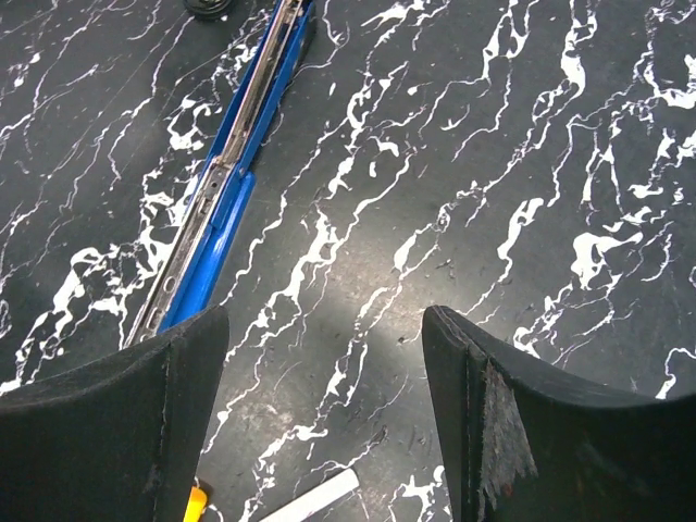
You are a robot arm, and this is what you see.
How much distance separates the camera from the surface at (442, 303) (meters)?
0.30 m.

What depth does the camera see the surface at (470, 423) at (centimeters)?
10 cm.

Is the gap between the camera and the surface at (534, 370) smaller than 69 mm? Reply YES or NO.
NO.

